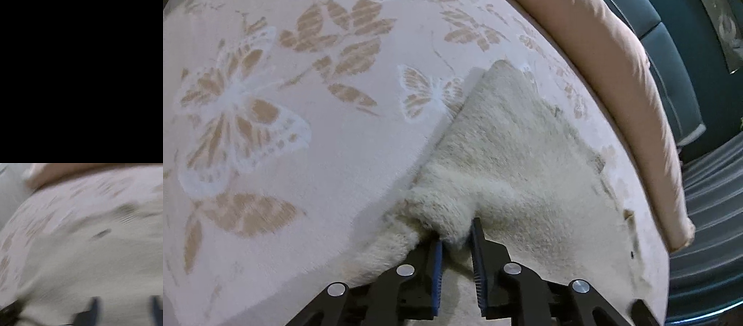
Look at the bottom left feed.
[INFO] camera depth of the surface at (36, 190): 70.3cm.
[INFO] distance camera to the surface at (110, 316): 15.9cm.
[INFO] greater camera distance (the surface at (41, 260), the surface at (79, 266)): The surface at (41, 260).
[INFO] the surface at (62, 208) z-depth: 41.2cm.
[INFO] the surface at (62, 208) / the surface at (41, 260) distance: 17.6cm.
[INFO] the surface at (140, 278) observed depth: 17.4cm.
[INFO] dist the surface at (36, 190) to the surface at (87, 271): 61.9cm.
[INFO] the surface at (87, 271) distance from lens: 22.1cm.
